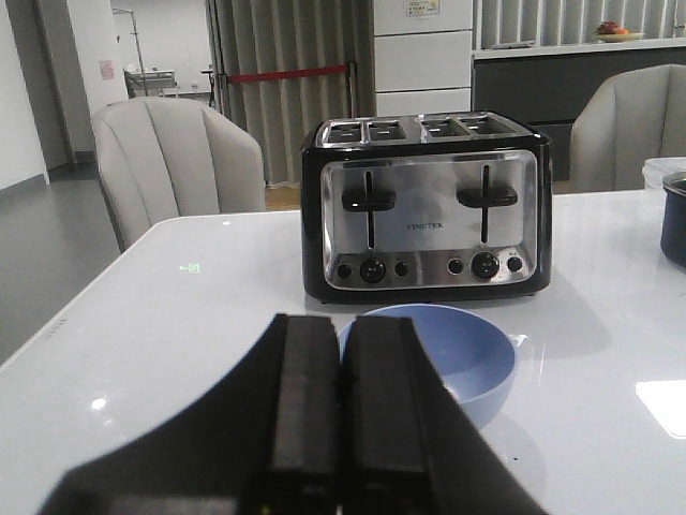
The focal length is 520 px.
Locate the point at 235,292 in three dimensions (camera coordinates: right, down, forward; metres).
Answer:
(-0.131, 0.071, 0.633)

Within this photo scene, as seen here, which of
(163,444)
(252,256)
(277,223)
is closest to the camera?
(163,444)

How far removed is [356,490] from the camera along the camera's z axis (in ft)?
0.223

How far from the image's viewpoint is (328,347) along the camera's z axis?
103mm

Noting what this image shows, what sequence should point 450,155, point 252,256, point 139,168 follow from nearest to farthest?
point 450,155, point 252,256, point 139,168

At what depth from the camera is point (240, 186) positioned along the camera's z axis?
5.407 feet

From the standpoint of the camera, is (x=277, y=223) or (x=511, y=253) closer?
(x=511, y=253)

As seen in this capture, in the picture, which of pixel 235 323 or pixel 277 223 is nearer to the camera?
pixel 235 323

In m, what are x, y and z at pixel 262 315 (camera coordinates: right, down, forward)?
(-0.089, 0.089, 0.572)

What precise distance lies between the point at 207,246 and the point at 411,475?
2.488 feet

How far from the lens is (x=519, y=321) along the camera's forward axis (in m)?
0.530

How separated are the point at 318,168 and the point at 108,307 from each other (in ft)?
1.001

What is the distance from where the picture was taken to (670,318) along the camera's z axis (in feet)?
1.698

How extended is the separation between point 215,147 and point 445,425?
1645mm

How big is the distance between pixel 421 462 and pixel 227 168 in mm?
1636

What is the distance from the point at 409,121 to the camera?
26.34 inches

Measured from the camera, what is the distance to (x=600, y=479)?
33.6 centimetres

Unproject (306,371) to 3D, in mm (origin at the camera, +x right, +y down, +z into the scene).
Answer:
(-7, 24, 92)

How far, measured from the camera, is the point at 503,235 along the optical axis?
21.20 inches

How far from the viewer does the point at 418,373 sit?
0.306 ft

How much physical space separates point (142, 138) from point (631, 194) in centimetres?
122.4

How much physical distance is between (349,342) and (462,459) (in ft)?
0.125

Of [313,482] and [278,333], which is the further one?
[278,333]
